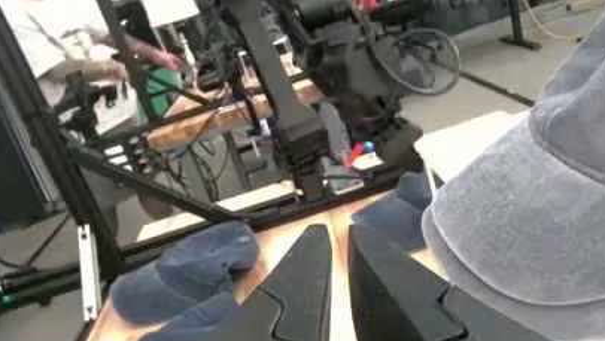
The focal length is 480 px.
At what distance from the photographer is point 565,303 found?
228 mm

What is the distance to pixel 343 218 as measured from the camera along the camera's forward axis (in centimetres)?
75.6

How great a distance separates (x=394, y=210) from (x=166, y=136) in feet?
4.291

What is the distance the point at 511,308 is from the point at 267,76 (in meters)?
0.561

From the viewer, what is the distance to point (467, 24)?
4.131 meters

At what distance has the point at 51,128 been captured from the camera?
724 mm

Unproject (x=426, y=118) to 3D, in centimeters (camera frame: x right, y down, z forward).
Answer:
(83.4, -35.0, 323.6)

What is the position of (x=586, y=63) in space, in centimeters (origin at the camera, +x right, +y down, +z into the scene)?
(16.6, -6.3, 28.0)

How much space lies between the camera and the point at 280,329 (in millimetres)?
62

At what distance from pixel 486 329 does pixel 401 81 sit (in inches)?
21.65

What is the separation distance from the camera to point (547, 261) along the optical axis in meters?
0.233

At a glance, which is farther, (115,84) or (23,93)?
(115,84)

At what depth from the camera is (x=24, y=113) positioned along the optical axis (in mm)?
710

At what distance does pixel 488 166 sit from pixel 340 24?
320 millimetres

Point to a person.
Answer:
(51, 6)

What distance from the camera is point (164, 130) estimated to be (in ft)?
5.932

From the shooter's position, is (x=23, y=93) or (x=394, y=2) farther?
(x=394, y=2)

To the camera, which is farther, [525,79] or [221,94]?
[525,79]
